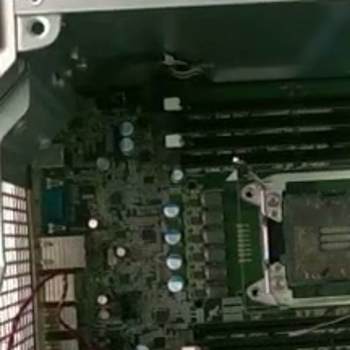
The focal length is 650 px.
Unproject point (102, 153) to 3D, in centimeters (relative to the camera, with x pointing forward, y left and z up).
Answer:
(36.7, 4.0, 1.2)

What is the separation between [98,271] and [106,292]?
13 mm

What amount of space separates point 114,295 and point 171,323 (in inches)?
1.39

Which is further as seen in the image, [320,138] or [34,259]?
[320,138]

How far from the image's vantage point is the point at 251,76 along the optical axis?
36.3 cm

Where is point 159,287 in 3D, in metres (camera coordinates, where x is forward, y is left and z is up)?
(0.358, 0.008, -0.063)

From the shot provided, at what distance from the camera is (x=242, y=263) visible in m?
0.358

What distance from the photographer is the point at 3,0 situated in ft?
0.730

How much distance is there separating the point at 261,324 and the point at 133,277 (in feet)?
0.250

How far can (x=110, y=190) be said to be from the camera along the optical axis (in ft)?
1.197

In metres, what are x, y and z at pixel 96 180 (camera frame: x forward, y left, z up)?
(0.366, 0.044, -0.004)

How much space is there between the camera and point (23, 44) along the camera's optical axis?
0.222m

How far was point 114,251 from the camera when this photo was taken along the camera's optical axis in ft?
1.173

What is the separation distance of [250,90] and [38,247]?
0.146m

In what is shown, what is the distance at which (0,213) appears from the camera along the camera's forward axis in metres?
0.227

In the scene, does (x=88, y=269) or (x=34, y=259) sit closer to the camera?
(x=34, y=259)

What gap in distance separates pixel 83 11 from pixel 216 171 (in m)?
0.161

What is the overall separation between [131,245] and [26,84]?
149mm

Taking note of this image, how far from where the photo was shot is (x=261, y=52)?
310 mm

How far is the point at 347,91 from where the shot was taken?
367 millimetres
